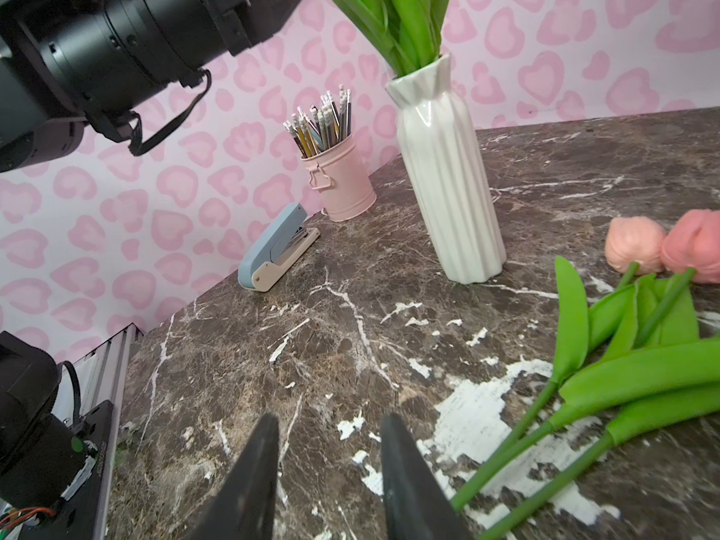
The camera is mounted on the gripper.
[request] Would pulling the white ribbed vase toward the blue stapler mean dragging it to the right in the image?
Options: yes | no
[reply] no
[request] Reading the image from right to left, which do you come to first, the white ribbed vase or the blue stapler?
Options: the blue stapler | the white ribbed vase
[reply] the white ribbed vase
[request] If you ran a tape measure from the lens to each object, which of the white ribbed vase or the blue stapler would give the smaller reading?
Options: the blue stapler | the white ribbed vase
[reply] the white ribbed vase
